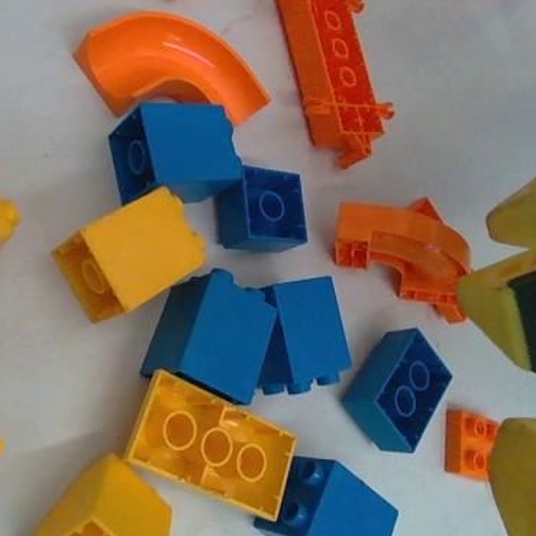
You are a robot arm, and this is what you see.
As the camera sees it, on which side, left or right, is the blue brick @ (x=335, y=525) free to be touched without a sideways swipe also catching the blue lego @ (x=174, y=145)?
right
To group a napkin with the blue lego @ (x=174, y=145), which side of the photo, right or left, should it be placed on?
left
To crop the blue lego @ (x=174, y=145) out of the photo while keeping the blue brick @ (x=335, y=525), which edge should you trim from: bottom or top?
top
